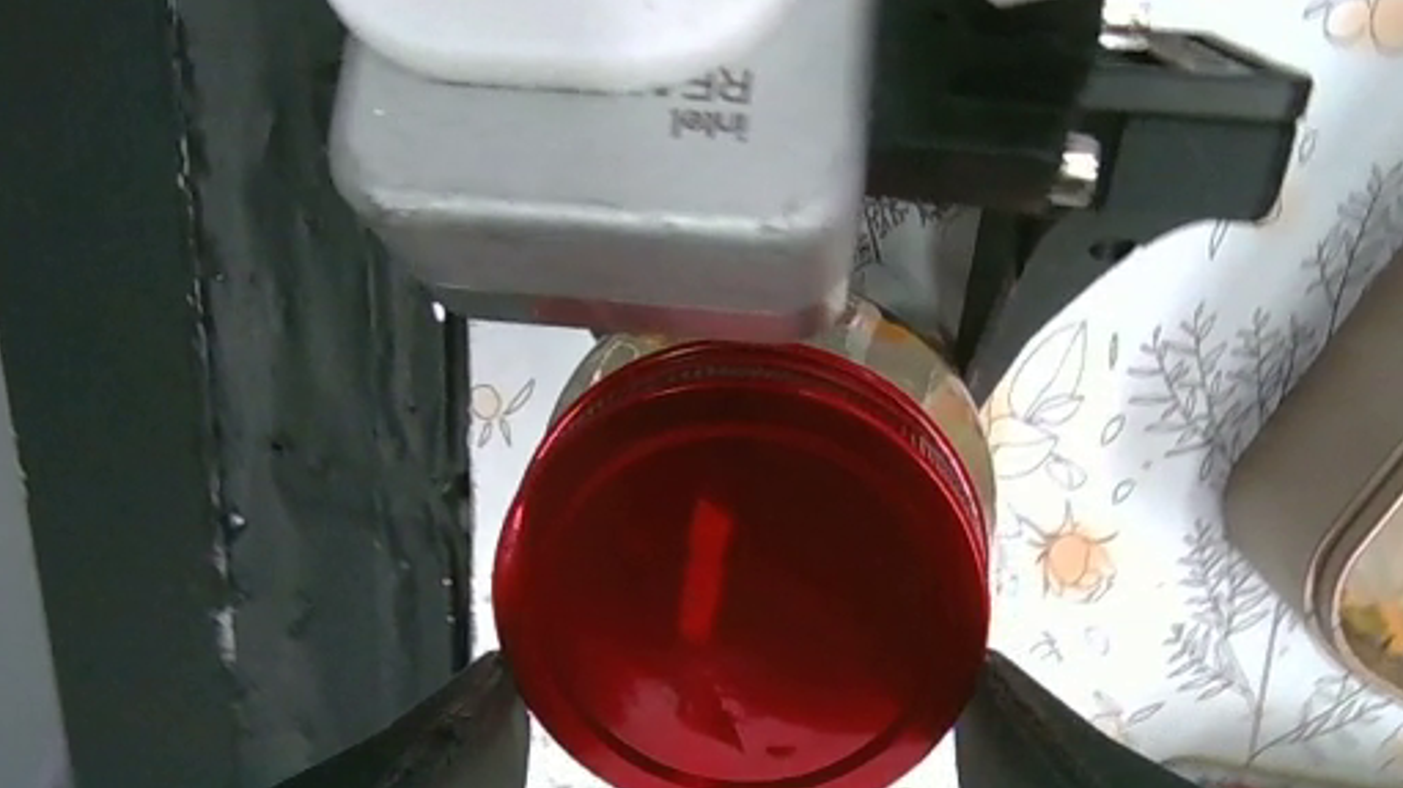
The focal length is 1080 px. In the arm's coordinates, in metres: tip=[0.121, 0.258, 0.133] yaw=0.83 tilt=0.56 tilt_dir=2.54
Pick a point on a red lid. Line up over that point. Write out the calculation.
Red lid: pixel (739, 572)
Going straight down, the gripper lands at: (746, 675)
Offset right in the picture: about 0.000 m
Offset up in the picture: about 0.019 m
Picture right, in the arm's axes = (cos(yaw), sin(yaw)) = (cos(0.83), sin(0.83)) = (0.675, 0.738)
Picture up, in the arm's axes = (-sin(yaw), cos(yaw)) = (-0.738, 0.675)
Move = offset right * picture right + offset up * picture up = 0.000 * (0.675, 0.738) + 0.019 * (-0.738, 0.675) = (-0.014, 0.013) m
New position = tip + move = (0.121, 0.258) + (-0.014, 0.013) = (0.107, 0.271) m
Distance to move = sqrt((-0.014)^2 + 0.013^2) = 0.019 m
Lined up already (within 0.02 m)? 0.019 < 0.02, so yes
